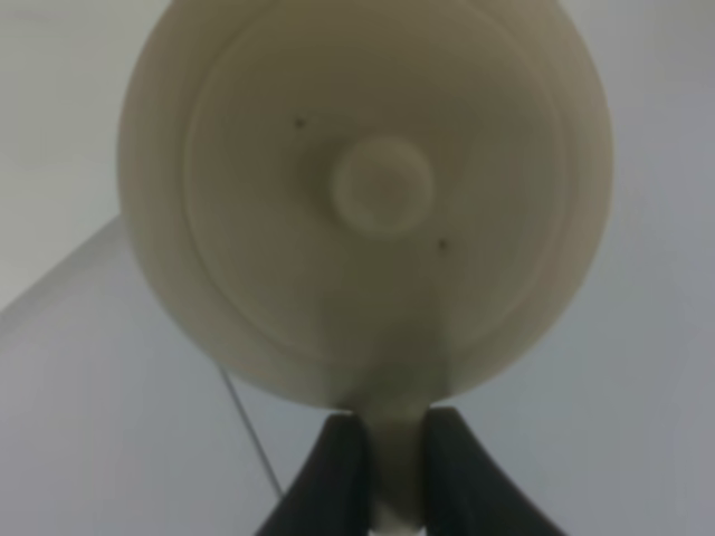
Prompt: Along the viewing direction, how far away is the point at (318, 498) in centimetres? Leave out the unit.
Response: 8.8

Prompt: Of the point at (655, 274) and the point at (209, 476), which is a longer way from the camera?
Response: point at (209, 476)

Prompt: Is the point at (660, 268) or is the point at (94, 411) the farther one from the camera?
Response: point at (94, 411)

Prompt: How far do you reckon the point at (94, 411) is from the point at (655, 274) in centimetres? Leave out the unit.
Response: 29.1

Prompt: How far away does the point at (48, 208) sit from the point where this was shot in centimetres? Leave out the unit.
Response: 33.7

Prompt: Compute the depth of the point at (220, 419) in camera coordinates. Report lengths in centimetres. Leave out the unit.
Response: 34.9

